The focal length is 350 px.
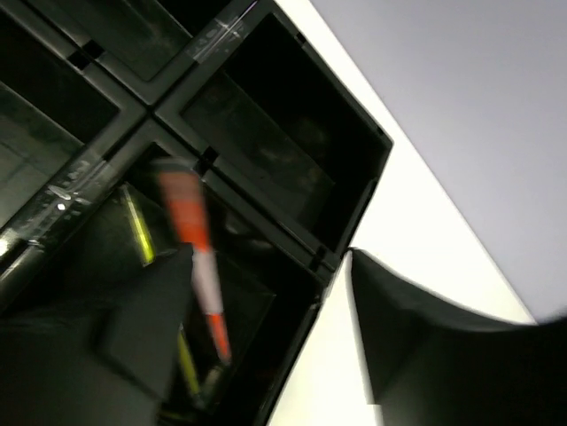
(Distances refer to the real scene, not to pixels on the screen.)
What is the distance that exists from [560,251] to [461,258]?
0.112 m

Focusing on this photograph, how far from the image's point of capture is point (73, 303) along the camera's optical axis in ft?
0.282

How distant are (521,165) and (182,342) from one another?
375 millimetres

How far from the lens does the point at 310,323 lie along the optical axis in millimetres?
248

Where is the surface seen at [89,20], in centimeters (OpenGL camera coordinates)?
(-13.0, 13.1, -23.0)

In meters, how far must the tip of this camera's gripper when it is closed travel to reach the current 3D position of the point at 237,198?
0.054

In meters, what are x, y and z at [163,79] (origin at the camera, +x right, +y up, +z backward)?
(-0.061, 0.070, -0.176)

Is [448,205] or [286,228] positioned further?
[448,205]

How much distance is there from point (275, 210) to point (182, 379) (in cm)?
13.4

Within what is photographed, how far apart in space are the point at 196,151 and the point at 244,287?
12.8 cm

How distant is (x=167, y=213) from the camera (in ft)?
0.793

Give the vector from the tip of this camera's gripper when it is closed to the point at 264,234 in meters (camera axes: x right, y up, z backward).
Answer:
(-0.005, 0.006, -0.050)

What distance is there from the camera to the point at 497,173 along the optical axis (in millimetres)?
389

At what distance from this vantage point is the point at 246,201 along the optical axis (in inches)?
7.72

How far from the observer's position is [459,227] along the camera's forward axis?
45.7 cm

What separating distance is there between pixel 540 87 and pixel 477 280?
0.259m

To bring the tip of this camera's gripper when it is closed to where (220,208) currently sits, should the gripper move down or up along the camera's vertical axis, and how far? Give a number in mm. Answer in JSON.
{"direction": "up", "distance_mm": 21}

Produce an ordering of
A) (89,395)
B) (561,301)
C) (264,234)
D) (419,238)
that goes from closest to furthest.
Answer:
(89,395)
(264,234)
(419,238)
(561,301)

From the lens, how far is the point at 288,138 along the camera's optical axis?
31.5 cm

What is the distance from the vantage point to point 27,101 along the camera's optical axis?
0.206m

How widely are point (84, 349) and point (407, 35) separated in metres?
0.367

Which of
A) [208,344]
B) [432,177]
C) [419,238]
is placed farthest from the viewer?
[432,177]

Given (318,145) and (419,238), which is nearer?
(318,145)

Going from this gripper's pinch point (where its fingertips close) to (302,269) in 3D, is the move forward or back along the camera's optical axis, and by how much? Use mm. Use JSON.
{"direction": "forward", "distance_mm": 63}

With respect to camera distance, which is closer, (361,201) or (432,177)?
(361,201)

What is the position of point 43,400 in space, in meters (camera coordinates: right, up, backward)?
(-0.045, -0.034, -0.064)

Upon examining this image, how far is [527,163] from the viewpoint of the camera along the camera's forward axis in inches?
14.26
